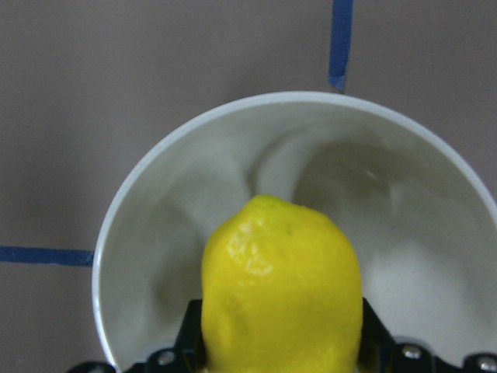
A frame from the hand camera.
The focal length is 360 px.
Estimate the camera's range to the lemon located at (282, 306). 11.5 centimeters
Estimate the camera's range to the bowl located at (345, 157). 17.6 centimeters
Checking alignment with the bowl located at (345, 157): does the arm go left or right? right
Teleop question: on the wrist feed, do I drive up or down to aim at the bowl located at (345, 157)? up
